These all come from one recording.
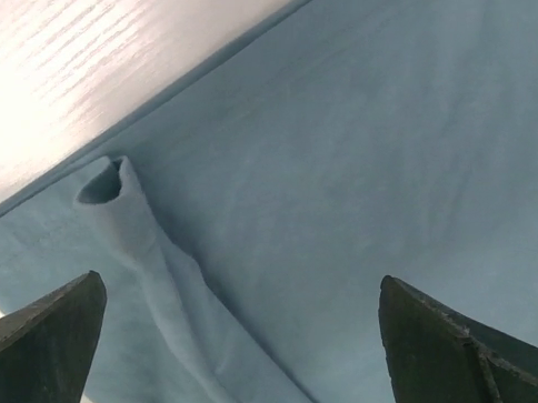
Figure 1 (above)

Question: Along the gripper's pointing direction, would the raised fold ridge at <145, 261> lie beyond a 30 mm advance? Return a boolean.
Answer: True

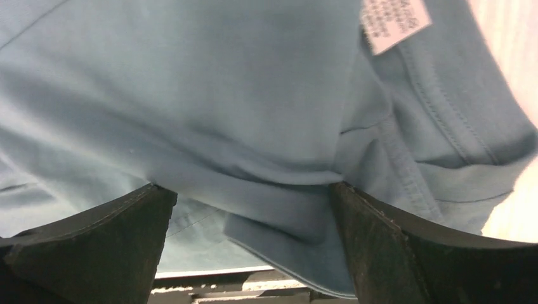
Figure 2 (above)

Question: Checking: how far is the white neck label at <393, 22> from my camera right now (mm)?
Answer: It's 103 mm away.

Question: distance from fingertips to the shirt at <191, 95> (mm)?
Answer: 58 mm, roughly.

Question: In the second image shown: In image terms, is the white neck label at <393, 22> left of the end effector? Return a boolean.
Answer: False

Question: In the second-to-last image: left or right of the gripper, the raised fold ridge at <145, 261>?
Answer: Pretty sure it's left.

